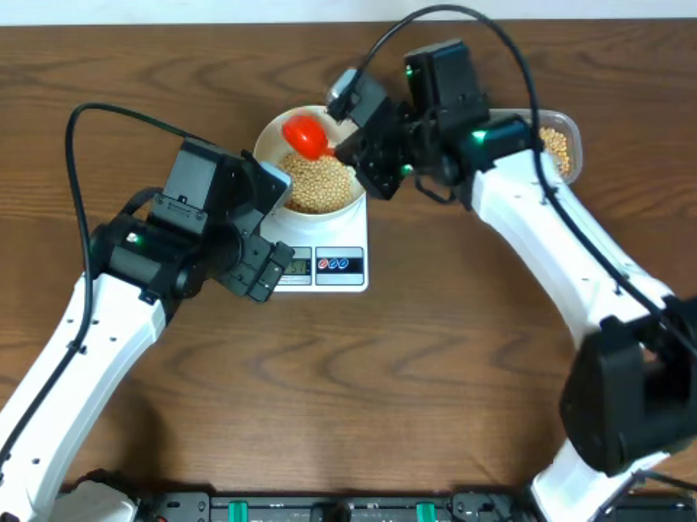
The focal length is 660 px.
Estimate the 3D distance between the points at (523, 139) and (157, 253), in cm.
32.6
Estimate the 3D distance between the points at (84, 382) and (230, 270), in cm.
24.8
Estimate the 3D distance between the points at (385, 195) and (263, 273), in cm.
17.1
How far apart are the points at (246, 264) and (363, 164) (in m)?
0.17
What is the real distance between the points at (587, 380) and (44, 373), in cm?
37.3
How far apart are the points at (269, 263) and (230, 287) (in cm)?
4.7
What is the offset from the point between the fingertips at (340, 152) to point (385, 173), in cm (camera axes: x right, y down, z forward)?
4.1, 3.7, -8.7
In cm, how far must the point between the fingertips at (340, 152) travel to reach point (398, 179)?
10.3
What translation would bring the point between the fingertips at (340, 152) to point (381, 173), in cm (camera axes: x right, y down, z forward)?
3.6, 3.7, -9.0
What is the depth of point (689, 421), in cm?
46.5
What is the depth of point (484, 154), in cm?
56.7
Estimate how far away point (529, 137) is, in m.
0.57
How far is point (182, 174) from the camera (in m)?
0.55
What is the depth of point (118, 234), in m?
0.51
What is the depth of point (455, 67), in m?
0.61
